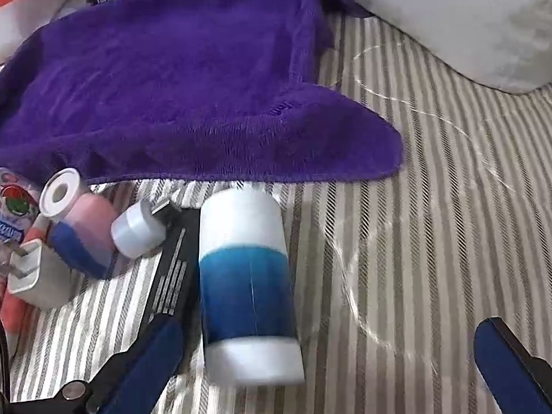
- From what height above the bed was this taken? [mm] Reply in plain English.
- It's 144 mm up.
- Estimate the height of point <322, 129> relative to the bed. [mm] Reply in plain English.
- Its height is 31 mm.
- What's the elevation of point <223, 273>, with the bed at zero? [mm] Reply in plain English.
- Its height is 31 mm.
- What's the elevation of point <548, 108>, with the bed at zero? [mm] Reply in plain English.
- It's 0 mm up.
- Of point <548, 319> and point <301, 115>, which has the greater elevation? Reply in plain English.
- It's point <301, 115>.
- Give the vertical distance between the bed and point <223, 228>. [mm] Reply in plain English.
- Its height is 31 mm.
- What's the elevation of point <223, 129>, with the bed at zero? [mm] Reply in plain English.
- Its height is 37 mm.
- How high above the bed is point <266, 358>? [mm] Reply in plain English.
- Its height is 31 mm.
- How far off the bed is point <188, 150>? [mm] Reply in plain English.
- Its height is 27 mm.
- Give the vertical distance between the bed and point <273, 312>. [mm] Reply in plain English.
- It's 29 mm up.
